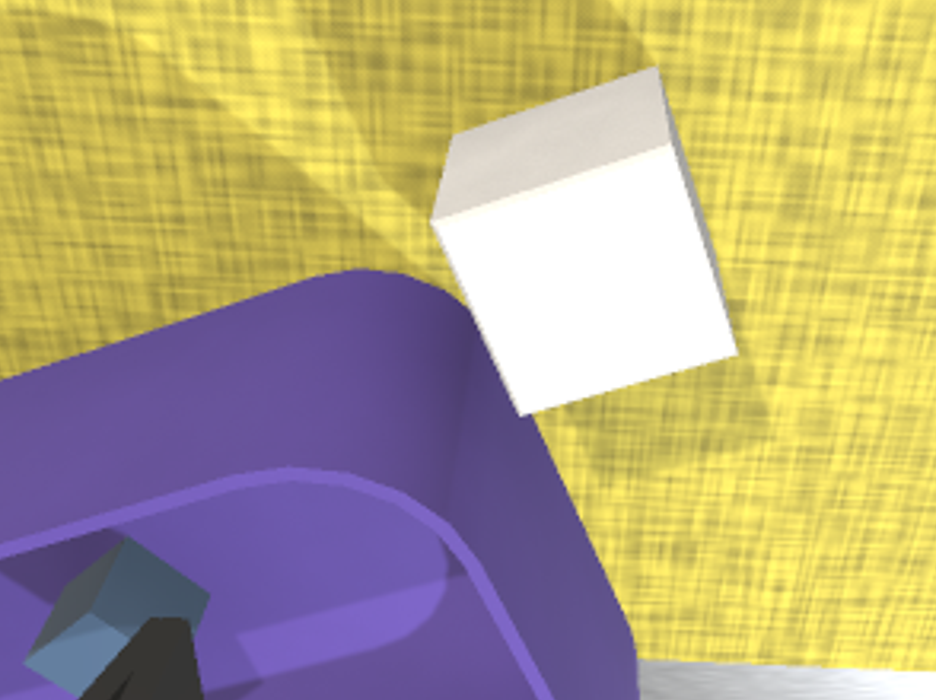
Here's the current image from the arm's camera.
remaining gripper advance to the cube at pixel (x=584, y=246) (cm) = 10
the spot at pixel (x=243, y=144) gripper-relative location (cm) = left 8; up 2; forward 15
distance, fingertips to the bin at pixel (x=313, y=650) (cm) = 22
forward reach from fingertips to the block at pixel (x=109, y=612) (cm) = 13
